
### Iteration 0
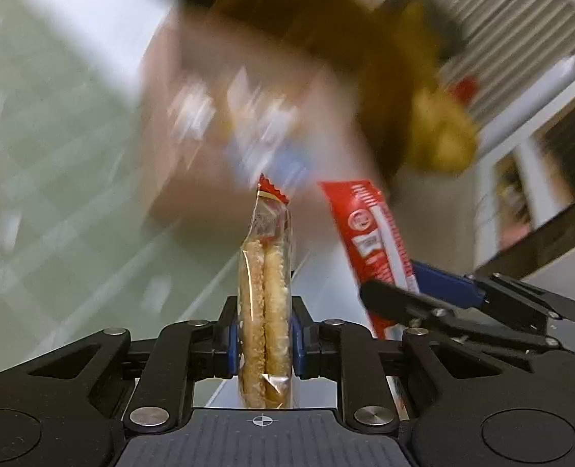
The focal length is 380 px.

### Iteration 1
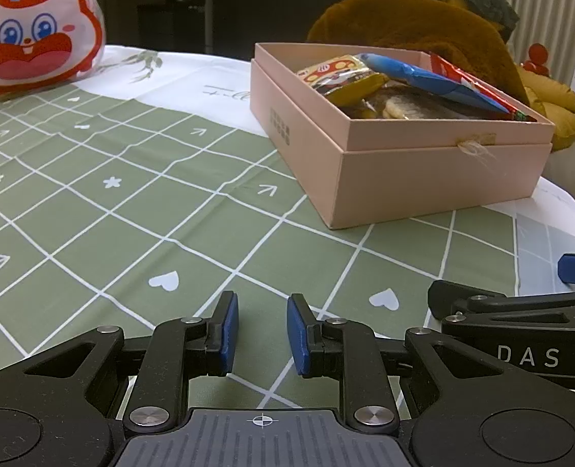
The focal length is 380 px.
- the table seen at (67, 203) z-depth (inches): 8.9
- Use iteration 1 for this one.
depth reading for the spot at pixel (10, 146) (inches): 11.3
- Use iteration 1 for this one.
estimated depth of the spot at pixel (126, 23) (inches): 94.1
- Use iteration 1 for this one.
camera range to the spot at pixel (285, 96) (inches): 10.3
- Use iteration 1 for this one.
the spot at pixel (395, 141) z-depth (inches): 7.9
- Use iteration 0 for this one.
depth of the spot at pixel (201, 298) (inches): 10.3
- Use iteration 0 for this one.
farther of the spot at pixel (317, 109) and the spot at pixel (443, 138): spot at pixel (443, 138)
